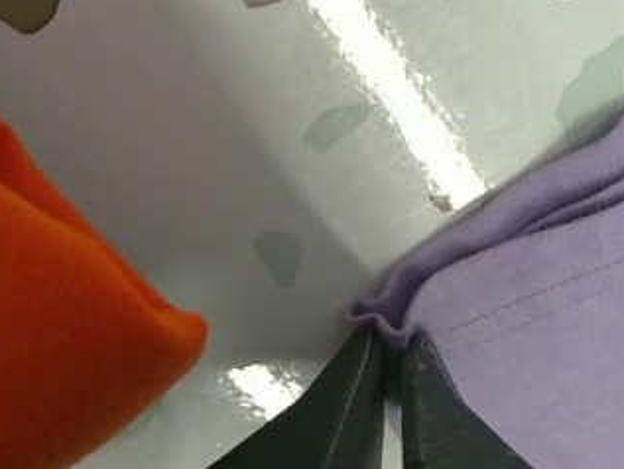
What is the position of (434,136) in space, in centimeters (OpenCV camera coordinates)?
(2.2, -1.8, 13.7)

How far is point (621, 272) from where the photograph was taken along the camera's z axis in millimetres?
152

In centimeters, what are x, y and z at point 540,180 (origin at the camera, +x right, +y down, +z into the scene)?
(4.4, -1.0, 14.3)

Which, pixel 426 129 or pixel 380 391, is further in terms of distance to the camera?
pixel 426 129

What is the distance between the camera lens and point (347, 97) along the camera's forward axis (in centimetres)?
13.2

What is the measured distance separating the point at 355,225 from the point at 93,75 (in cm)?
5.0

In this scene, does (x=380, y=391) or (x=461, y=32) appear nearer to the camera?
(x=380, y=391)

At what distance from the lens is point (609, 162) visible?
0.14 meters

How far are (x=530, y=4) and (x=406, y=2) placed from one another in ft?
0.07

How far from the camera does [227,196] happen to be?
5.35 inches

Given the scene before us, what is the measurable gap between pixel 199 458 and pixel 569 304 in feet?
0.26

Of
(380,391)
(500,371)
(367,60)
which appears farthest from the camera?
(500,371)

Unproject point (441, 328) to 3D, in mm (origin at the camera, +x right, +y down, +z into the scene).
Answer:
(26, 18, 150)

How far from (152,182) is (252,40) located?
1.14 inches

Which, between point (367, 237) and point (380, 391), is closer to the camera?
point (380, 391)

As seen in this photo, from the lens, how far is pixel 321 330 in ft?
0.49

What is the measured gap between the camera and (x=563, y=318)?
0.507ft

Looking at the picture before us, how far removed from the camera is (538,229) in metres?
0.15

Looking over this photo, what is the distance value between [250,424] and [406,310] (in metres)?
0.04

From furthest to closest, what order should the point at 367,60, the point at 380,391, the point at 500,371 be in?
the point at 500,371, the point at 367,60, the point at 380,391

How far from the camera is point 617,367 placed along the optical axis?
163 millimetres

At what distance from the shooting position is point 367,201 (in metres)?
0.14
